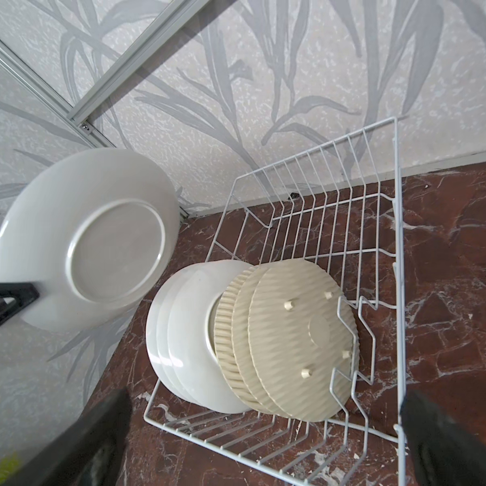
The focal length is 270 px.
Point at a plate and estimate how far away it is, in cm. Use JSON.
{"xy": [92, 221], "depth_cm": 25.2}
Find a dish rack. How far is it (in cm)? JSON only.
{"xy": [310, 205], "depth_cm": 60.3}
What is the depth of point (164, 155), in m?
0.758
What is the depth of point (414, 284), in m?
0.387
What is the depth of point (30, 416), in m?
0.657
